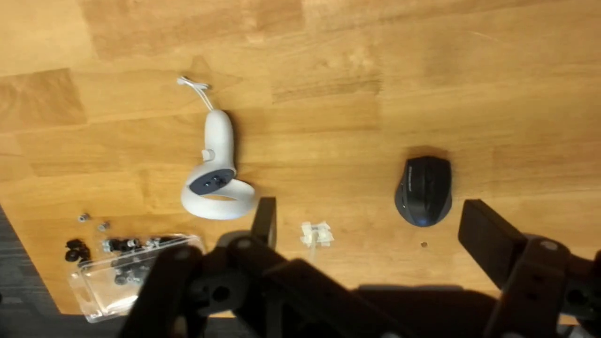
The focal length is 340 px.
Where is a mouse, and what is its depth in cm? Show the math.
Pixel: (422, 197)
Edge pixels: (396, 192), (450, 191)
Span in pixels = sqrt((450 - 396)^2 + (192 - 191)^2) = 54 px
Physical span: about 6.6 cm
Distance from the camera = focal length * physical span / span in pixels = 340 * 6.6 / 54 = 41.6 cm
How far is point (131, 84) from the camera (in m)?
0.458
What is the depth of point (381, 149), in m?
0.444
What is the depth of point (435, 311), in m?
0.087
